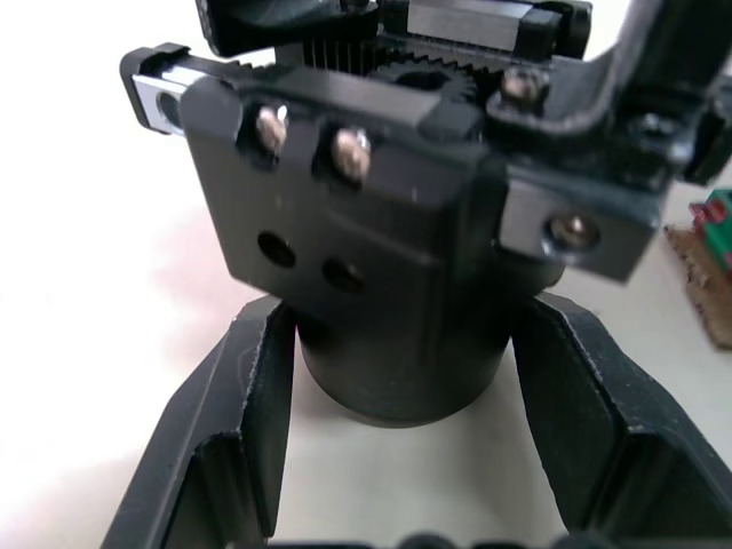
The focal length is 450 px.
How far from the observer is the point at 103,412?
94 mm

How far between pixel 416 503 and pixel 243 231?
0.06 meters

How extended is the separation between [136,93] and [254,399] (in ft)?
0.17

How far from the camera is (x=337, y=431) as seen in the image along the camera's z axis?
0.09 meters

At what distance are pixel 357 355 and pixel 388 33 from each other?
0.05 metres

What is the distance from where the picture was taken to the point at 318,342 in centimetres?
7.8

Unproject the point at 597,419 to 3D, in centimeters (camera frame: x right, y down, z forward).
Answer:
(3.1, 2.0, 6.0)

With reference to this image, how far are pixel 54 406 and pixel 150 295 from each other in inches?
1.24

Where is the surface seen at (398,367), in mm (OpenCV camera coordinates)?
(5, 15, 69)

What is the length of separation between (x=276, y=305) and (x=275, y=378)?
1.3cm

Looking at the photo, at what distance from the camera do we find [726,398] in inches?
3.80

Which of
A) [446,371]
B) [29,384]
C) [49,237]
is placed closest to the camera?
[446,371]

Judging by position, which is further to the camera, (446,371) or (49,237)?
(49,237)

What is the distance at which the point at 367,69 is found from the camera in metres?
0.07

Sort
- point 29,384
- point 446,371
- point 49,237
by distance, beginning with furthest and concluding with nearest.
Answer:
point 49,237, point 29,384, point 446,371

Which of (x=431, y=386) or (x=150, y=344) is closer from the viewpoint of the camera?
(x=431, y=386)

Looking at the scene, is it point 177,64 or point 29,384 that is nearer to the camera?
point 177,64

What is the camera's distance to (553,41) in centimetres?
6.3

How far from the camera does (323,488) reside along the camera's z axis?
84mm

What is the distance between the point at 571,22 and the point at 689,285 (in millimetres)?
86

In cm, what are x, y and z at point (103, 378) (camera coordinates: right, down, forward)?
(-5.7, 2.3, 9.9)

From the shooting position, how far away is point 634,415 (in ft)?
0.18

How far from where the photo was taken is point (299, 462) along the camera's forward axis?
87mm
